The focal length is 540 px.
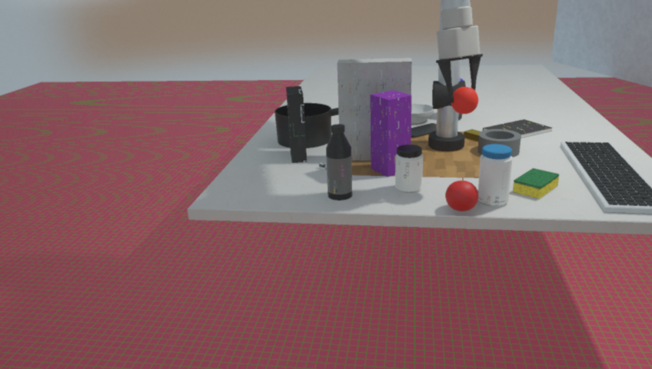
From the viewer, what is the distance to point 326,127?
1.599 metres

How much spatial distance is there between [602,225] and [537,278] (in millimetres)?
1172

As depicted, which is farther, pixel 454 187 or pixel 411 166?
pixel 411 166

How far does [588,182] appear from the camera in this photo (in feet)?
4.078

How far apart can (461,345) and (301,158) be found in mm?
883

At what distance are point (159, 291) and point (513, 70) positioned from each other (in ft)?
6.062

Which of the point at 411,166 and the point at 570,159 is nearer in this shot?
the point at 411,166

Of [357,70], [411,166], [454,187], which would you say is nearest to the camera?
[454,187]

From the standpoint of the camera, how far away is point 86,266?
95.43 inches

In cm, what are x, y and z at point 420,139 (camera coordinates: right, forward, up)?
(28.3, 162.3, 13.4)

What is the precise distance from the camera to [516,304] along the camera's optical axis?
6.689 ft

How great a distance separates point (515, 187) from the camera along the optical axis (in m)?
1.230

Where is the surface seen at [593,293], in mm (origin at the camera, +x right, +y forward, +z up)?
(1022, 2083, -416)

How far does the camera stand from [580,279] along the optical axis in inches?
85.60

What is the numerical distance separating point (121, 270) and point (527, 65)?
210.4 cm

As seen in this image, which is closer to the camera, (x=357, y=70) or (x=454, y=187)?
(x=454, y=187)

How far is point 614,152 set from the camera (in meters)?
1.405

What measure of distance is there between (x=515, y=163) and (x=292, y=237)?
1390 mm

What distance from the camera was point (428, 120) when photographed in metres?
1.811

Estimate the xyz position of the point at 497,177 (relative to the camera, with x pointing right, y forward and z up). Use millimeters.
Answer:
(359, 1140, 15)

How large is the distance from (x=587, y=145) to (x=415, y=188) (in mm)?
553

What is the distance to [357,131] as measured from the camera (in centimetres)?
144.0

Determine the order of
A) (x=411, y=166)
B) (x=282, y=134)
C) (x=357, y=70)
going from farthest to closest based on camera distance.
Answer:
(x=282, y=134) > (x=357, y=70) > (x=411, y=166)
